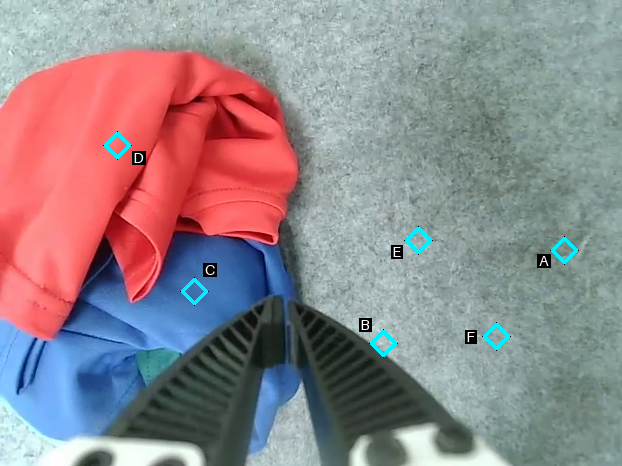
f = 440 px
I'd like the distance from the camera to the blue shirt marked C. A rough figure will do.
0.22 metres
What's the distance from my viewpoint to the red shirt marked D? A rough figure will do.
0.21 metres
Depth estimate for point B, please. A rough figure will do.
0.28 metres
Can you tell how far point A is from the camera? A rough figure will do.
0.26 metres
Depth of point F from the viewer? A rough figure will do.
0.27 metres
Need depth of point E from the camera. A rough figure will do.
0.28 metres
